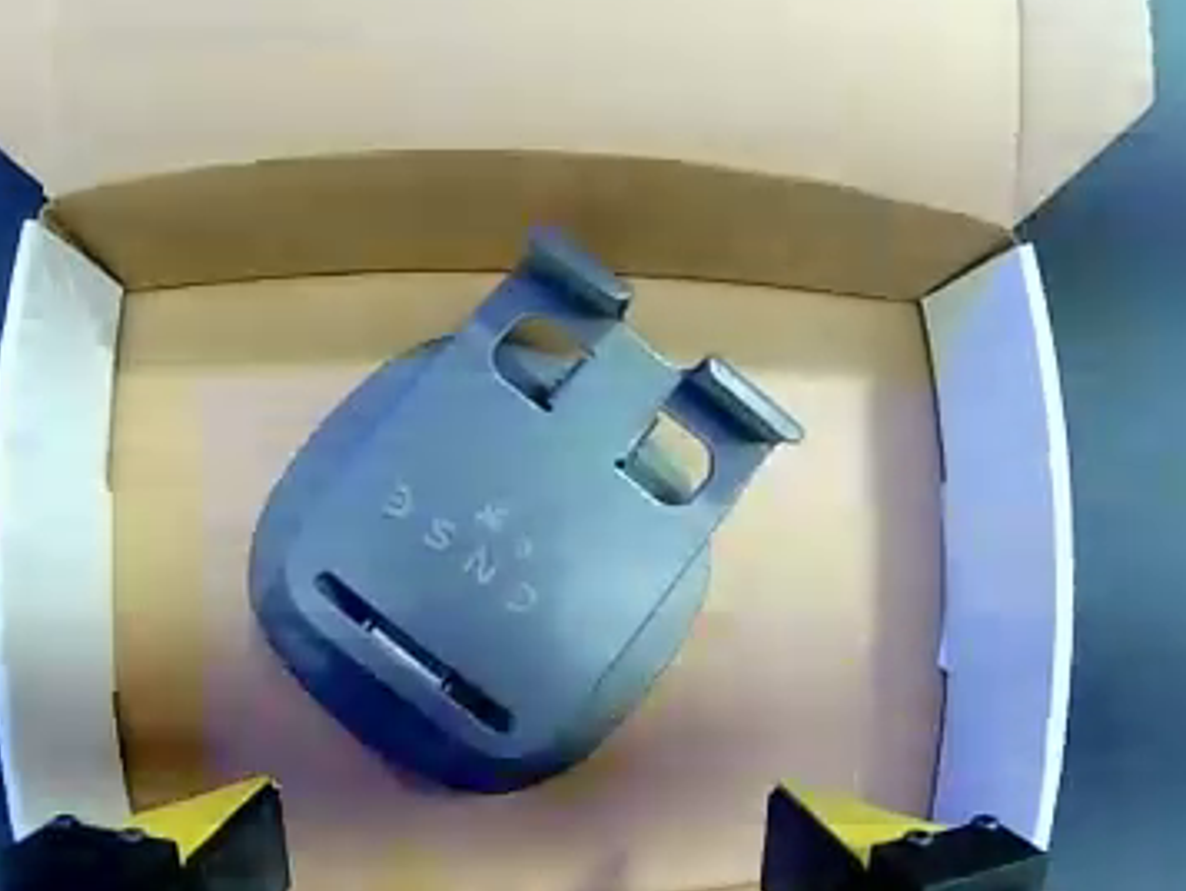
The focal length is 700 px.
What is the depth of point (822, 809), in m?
0.089
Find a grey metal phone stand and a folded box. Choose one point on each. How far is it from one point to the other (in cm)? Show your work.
Grey metal phone stand: pixel (473, 596), depth ≈ 11.2 cm
Folded box: pixel (61, 563), depth ≈ 11.8 cm
Difference in the image plane ≈ 8.4 cm
Depth difference = 11.8 − 11.2 = 0.6 cm
Distance = √(difference in the image plane² + depth difference²) = √(8.4² + 0.6²) = 8.4 cm
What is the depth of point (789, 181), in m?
0.103
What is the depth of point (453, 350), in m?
0.113
